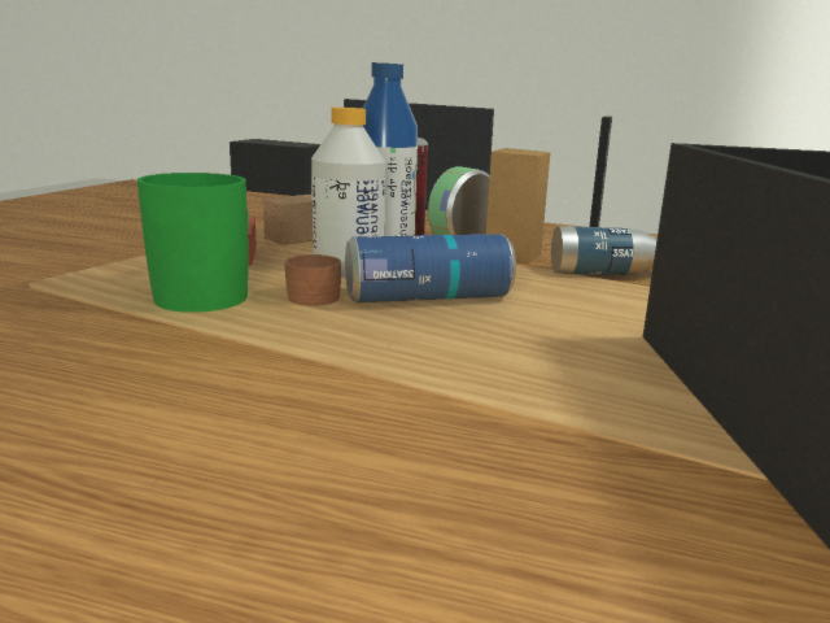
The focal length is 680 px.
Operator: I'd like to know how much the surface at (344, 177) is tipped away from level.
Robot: roughly 90°
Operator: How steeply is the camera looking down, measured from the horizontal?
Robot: roughly 19°
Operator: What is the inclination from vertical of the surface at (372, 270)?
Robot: roughly 13°
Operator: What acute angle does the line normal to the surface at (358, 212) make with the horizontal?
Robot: roughly 0°
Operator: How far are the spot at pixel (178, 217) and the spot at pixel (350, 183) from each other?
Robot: roughly 15.6 centimeters
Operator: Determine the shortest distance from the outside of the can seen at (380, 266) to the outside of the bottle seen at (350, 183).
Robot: roughly 4.1 centimeters
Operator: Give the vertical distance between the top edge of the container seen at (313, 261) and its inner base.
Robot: roughly 2.4 centimeters
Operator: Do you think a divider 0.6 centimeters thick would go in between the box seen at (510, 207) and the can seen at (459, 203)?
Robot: yep
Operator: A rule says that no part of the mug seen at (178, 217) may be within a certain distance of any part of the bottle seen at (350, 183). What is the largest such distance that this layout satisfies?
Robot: roughly 5.7 centimeters
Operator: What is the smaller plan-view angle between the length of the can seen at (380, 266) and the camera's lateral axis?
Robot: roughly 13°
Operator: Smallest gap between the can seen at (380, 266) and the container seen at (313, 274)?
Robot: roughly 0.4 centimeters
